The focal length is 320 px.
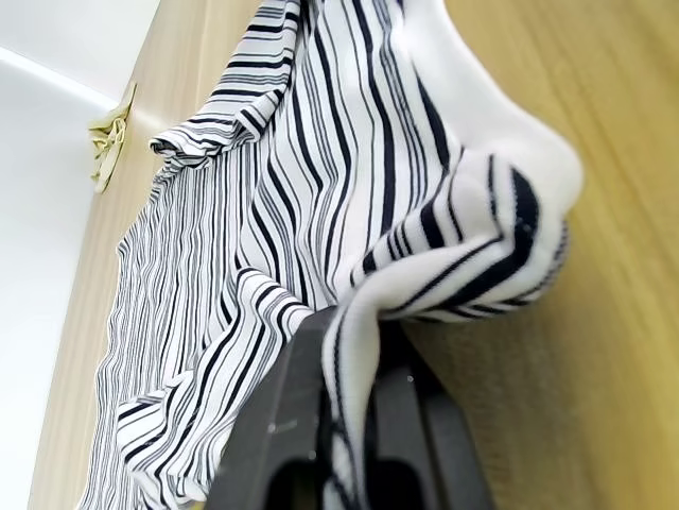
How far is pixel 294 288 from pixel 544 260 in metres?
0.089

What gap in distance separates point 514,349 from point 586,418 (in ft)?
0.070

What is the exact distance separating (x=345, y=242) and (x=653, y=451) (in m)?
0.090

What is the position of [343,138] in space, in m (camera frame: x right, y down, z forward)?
(-0.001, -0.054, 0.126)

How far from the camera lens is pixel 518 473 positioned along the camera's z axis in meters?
0.083

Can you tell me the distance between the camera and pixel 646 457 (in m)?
0.068

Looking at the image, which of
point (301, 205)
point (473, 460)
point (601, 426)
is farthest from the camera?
point (301, 205)

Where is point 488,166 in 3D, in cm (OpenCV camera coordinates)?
(2.9, -2.2, 6.6)

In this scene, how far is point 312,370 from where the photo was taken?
6.3 cm

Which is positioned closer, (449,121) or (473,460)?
(473,460)

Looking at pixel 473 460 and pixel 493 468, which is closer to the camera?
pixel 473 460

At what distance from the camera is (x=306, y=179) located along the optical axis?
14.0 centimetres

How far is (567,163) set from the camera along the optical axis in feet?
0.244

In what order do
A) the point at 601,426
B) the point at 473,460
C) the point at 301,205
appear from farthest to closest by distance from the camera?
the point at 301,205, the point at 601,426, the point at 473,460

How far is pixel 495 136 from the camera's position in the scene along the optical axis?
0.079 m

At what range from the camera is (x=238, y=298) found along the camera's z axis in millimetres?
157

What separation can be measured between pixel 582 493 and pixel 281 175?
0.154 metres

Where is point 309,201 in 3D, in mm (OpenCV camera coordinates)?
(-15, -31, 134)

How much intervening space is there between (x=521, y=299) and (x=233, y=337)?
12.5cm

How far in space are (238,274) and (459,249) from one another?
0.127m

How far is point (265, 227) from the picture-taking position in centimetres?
15.6

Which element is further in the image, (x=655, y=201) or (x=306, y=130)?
(x=306, y=130)

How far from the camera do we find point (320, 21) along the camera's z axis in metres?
0.156
